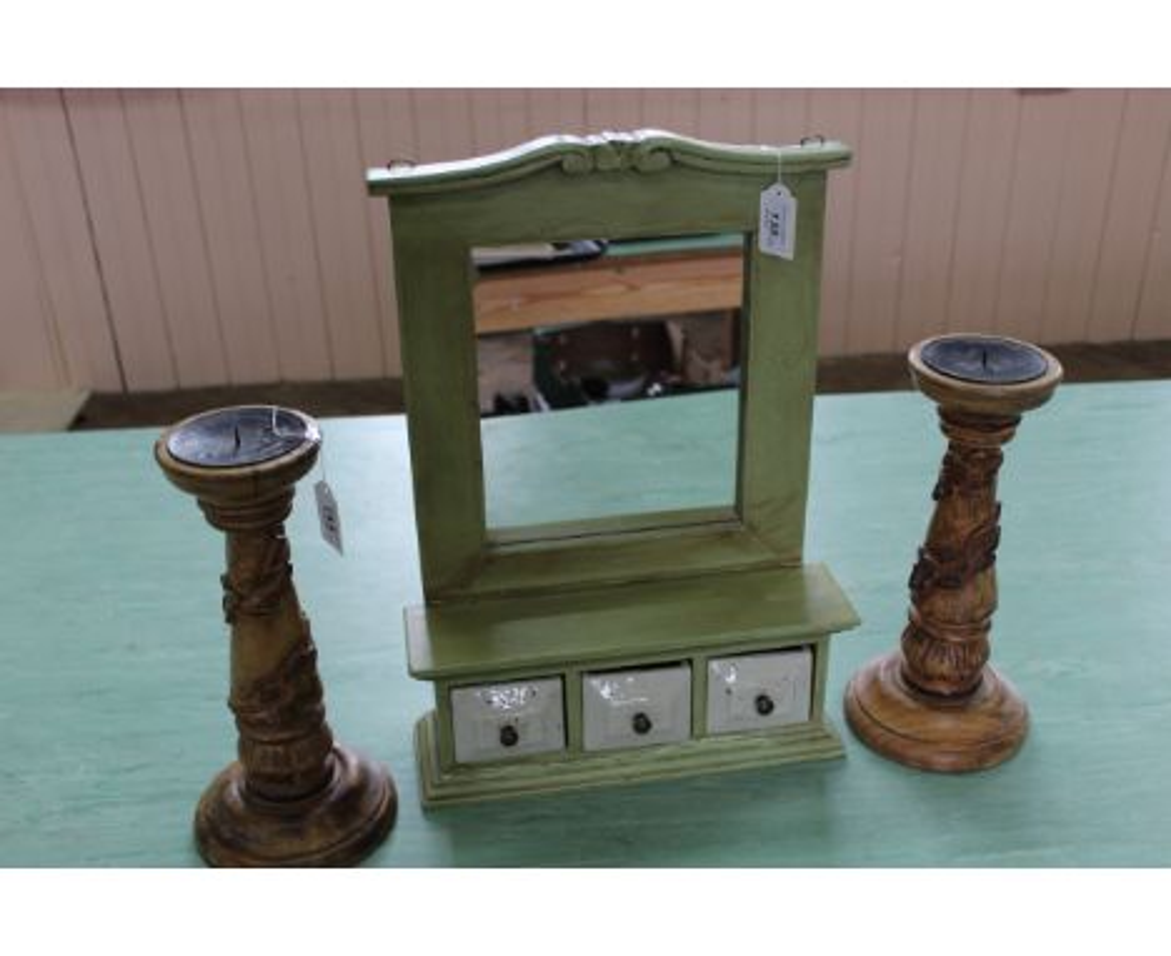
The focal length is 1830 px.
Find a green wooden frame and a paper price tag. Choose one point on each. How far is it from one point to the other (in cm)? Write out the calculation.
Green wooden frame: at (609, 211), depth ≈ 124.1 cm
Paper price tag: at (776, 221), depth ≈ 125.7 cm
Offset in the image plane ≈ 11.6 cm
Depth offset = 125.7 - 124.1 = 1.6 cm
Straight-line distance = √(offset in the image plane² + depth offset²) = √(11.6² + 1.6²) = 11.7 cm
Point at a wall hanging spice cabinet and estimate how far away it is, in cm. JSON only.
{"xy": [619, 576], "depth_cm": 134.3}
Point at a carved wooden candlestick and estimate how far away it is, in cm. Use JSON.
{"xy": [271, 656], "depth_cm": 122.2}
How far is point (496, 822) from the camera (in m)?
1.306
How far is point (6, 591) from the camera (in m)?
1.591
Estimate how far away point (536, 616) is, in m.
1.318
